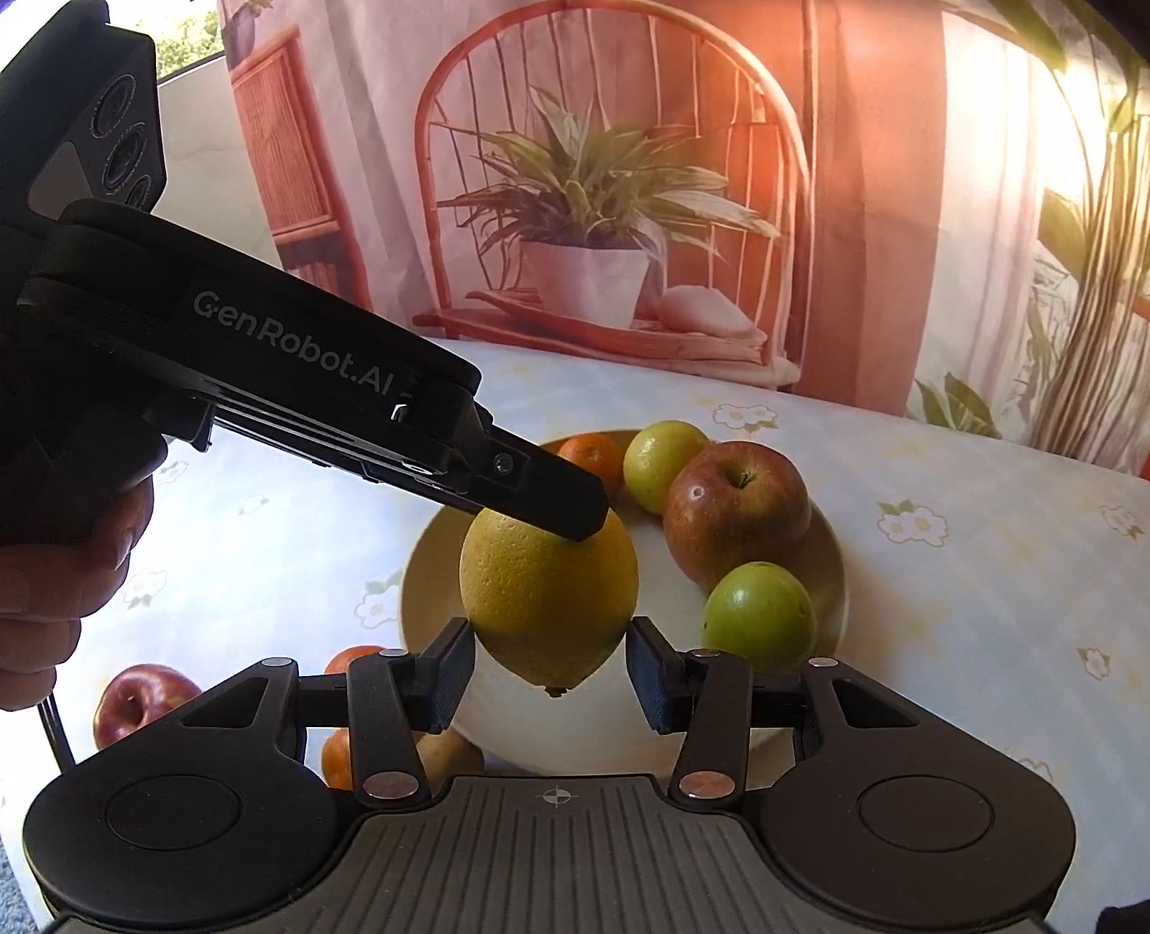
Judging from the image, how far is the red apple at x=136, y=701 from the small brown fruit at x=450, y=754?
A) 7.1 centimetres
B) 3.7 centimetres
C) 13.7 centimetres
C
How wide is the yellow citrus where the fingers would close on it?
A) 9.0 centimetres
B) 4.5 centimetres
B
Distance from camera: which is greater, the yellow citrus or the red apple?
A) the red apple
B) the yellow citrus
A
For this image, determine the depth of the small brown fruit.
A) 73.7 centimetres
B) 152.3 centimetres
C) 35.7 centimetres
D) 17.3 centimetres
D
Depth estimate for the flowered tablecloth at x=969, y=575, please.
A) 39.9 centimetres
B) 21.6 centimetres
B
